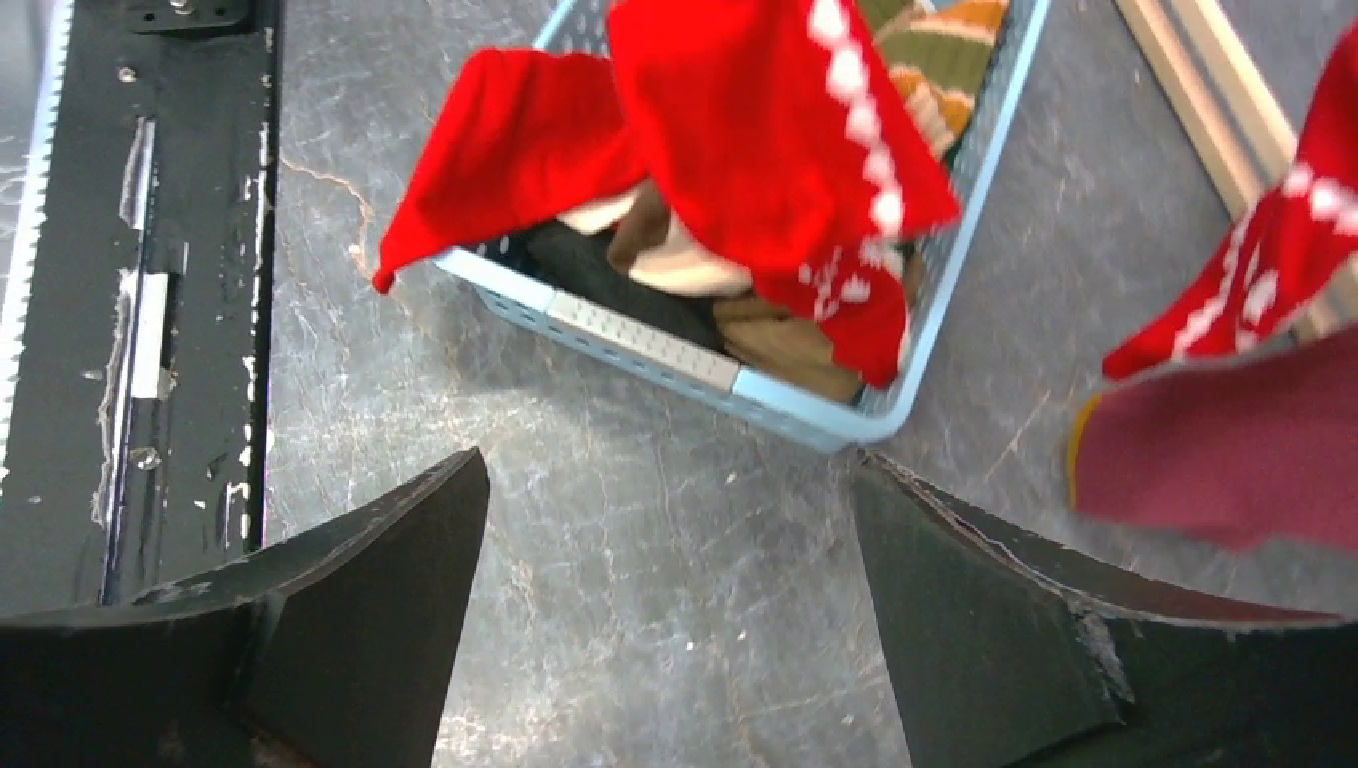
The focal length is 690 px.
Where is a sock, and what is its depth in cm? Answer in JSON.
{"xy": [530, 152], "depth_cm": 29.7}
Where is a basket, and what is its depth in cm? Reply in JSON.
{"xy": [817, 423], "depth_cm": 26.1}
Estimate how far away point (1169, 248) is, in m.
0.38
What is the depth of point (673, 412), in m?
0.35
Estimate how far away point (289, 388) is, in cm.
34.7
